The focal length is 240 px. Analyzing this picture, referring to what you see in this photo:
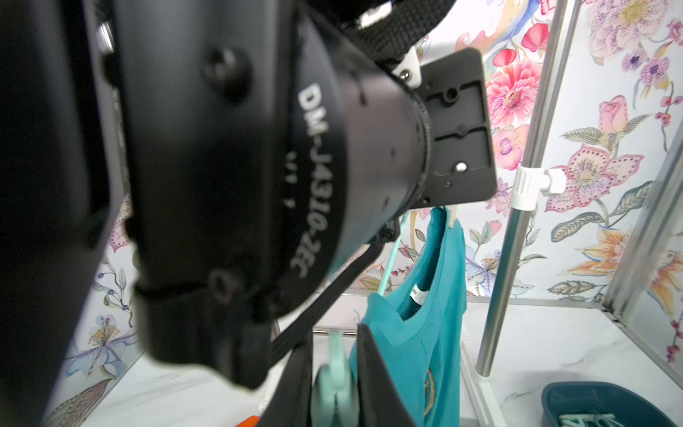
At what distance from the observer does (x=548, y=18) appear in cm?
45.1

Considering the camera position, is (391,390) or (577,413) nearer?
(391,390)

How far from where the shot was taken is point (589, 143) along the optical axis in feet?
1.694

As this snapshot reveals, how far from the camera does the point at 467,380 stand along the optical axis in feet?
1.510

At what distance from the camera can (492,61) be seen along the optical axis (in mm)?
490

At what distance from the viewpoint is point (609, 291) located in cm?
62.1

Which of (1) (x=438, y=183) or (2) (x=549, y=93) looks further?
(2) (x=549, y=93)

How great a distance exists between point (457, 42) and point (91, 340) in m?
1.002

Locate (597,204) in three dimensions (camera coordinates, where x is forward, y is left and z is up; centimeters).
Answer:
(55.7, -61.8, 0.0)

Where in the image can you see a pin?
(332, 391)

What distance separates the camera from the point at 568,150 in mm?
528

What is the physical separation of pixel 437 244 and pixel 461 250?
0.157ft

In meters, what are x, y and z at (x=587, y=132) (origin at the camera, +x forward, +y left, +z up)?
(0.509, -0.544, 0.143)

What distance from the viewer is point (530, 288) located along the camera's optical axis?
2.191 feet

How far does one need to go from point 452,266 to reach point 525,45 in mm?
483

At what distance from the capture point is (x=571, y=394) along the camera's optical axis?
400mm

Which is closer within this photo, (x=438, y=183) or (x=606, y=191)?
(x=438, y=183)

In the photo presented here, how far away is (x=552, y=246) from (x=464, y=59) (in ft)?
2.413
